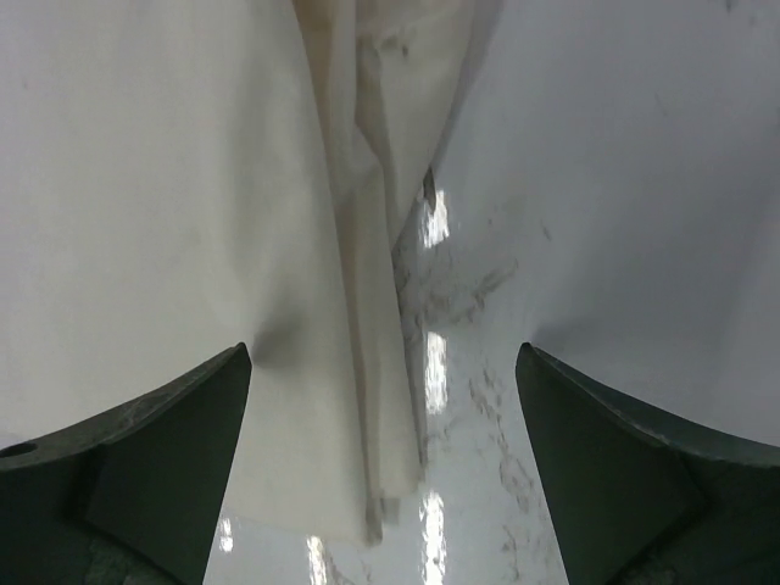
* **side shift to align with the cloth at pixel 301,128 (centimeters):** left 2.1
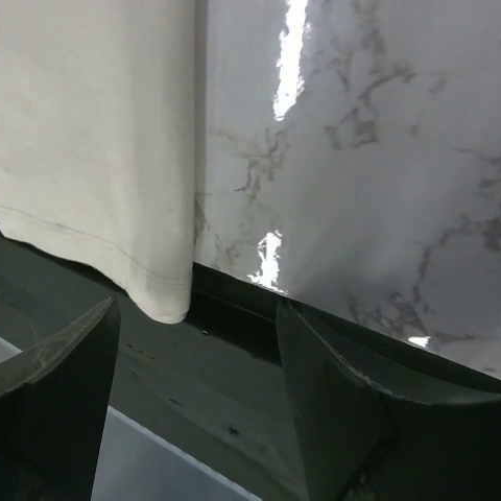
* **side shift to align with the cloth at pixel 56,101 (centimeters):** left 4.9
